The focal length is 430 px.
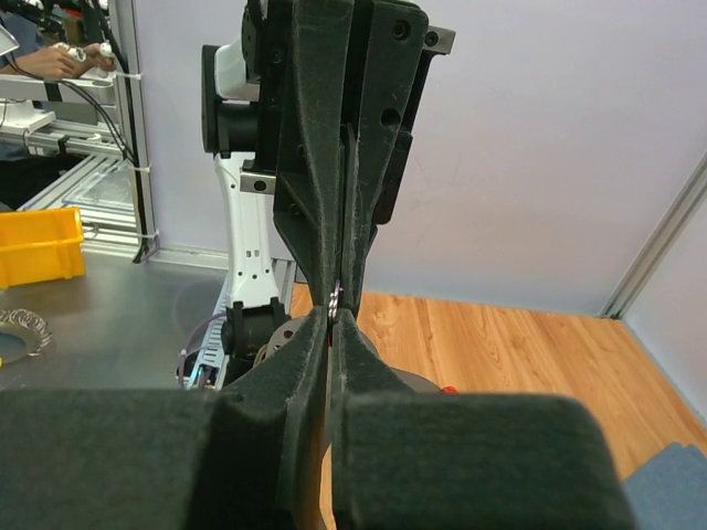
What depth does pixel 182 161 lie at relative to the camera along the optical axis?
77.1 cm

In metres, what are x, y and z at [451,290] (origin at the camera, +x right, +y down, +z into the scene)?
(0.223, 0.063, 0.948)

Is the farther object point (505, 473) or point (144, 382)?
point (144, 382)

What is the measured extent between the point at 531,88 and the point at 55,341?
852 mm

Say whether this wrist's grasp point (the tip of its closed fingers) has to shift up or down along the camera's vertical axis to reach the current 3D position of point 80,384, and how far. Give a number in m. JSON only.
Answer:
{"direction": "down", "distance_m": 0.148}

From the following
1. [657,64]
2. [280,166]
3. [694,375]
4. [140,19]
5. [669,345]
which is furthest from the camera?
[669,345]

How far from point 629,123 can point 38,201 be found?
118.9cm

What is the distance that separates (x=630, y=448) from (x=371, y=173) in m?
0.719

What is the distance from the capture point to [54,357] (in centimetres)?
61.2

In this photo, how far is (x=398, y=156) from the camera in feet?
0.649

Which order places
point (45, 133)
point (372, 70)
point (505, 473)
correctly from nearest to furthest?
1. point (505, 473)
2. point (372, 70)
3. point (45, 133)

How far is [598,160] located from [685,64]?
186 mm

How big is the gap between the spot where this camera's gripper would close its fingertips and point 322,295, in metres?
0.010

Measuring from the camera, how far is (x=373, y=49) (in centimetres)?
16.0

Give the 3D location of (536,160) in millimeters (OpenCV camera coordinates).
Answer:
(341, -186, 784)

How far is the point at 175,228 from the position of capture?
0.847 meters

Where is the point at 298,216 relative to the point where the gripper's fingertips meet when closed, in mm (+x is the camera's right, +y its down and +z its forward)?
(-18, -41, 53)

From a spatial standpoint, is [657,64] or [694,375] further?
[694,375]

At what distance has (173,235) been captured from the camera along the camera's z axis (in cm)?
85.6

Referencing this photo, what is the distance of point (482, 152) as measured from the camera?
77.5 centimetres

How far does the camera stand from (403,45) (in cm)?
16.1

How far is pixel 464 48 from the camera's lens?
26.71 inches

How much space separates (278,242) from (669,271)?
78.7 cm

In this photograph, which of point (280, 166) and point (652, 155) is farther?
point (652, 155)

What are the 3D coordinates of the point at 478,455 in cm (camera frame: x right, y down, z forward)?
(0.9, 1.4, 3.1)

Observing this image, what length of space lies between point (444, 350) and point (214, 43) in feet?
2.077

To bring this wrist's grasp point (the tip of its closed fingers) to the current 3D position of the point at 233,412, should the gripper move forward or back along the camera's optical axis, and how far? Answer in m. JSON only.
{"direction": "back", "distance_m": 0.110}
